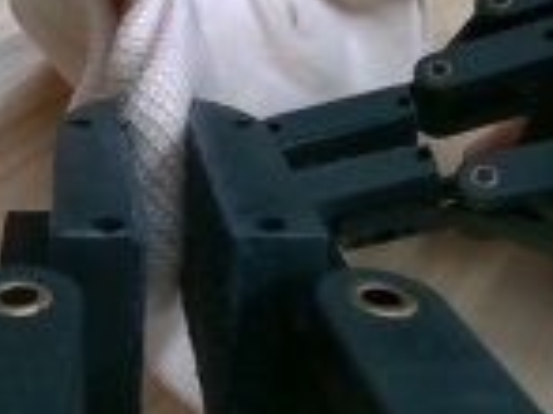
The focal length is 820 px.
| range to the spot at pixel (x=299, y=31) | 8.4 inches |
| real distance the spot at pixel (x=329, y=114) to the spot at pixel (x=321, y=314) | 4.5 inches |
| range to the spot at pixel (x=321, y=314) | 2.8 inches |
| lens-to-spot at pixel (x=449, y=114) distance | 7.4 inches |
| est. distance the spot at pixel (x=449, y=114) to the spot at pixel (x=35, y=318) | 5.4 inches |
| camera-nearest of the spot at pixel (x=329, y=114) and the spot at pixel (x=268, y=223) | the spot at pixel (x=268, y=223) |
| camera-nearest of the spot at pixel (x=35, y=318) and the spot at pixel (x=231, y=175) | the spot at pixel (x=35, y=318) |
